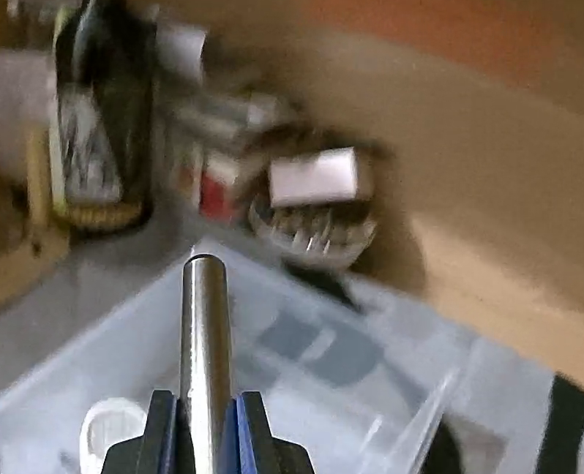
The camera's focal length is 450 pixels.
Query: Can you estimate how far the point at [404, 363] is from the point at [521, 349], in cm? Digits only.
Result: 16.6
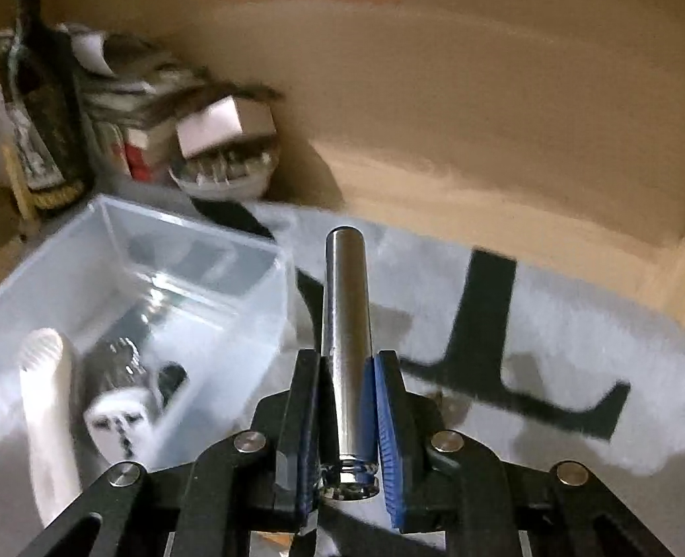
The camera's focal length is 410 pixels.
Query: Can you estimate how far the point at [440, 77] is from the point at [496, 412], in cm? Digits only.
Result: 27.3
